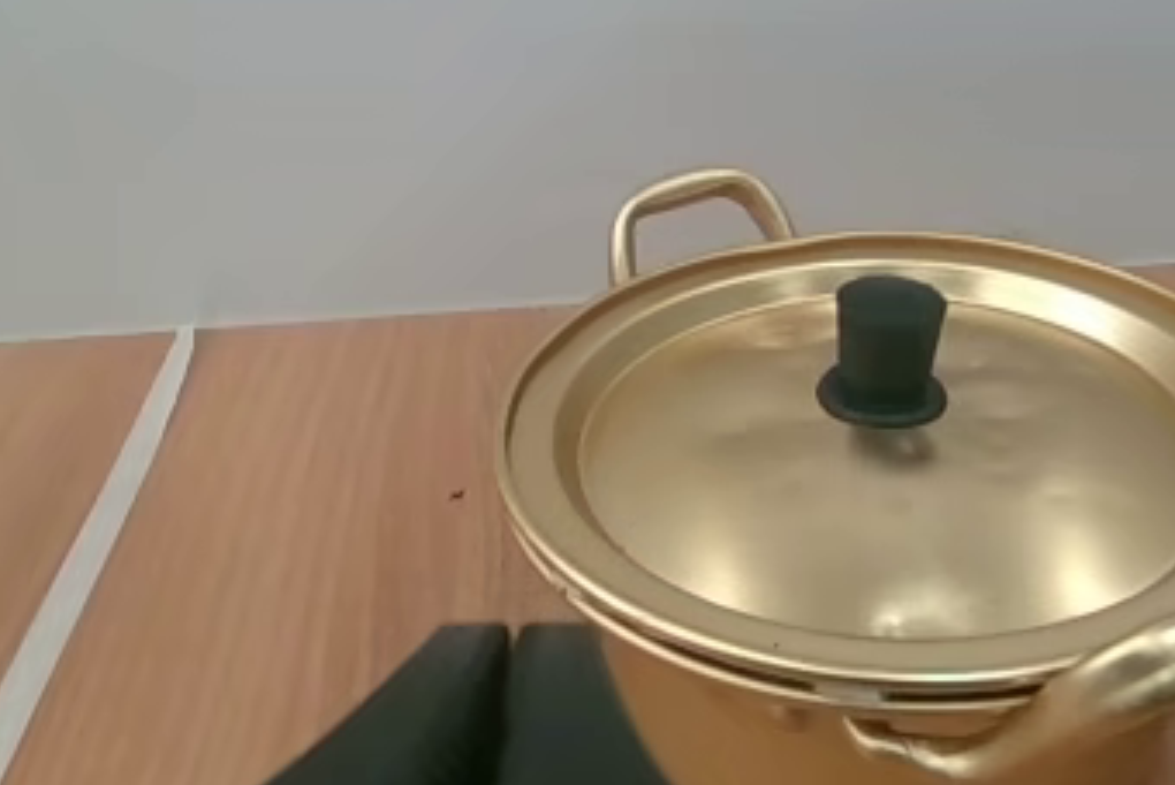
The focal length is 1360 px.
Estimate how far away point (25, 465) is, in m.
0.428
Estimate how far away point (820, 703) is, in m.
0.228
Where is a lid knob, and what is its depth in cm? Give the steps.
Location: (879, 385)
Endpoints: (881, 274), (881, 427)
Size in the image = 427 - 274 = 153 px
True size ≈ 3.2 cm
Distance from the camera = focal length × true size / size in the image = 1360 × 3.2 / 153 = 28.4 cm
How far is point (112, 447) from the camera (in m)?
0.434
